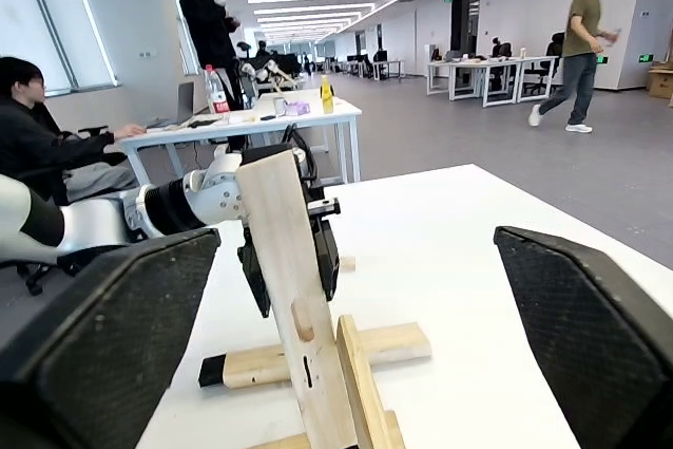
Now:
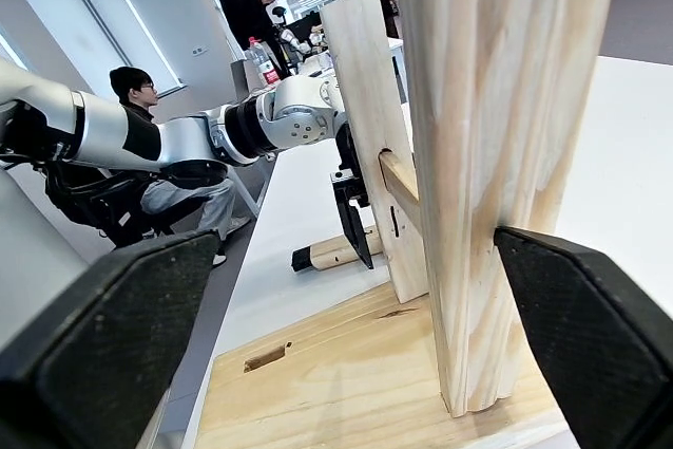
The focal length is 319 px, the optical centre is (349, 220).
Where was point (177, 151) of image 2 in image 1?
[84, 237]
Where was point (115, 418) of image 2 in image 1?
on the gripper
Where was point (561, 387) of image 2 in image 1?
on the gripper
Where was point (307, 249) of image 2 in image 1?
[221, 361]
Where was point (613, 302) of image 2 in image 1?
on the gripper
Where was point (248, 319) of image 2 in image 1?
hidden
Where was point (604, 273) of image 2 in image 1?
on the gripper
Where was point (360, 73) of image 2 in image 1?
moved
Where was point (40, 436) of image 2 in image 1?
on the gripper
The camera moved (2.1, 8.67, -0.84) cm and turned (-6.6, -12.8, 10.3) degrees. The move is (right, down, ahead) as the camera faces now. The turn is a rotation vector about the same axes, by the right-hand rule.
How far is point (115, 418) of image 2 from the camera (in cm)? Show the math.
Same point in image 1: it moves with the camera, so can't triangulate
Depth by eye ≈ 5.7 cm
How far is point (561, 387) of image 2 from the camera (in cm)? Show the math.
Same point in image 1: it moves with the camera, so can't triangulate
Depth by eye ≈ 7.0 cm
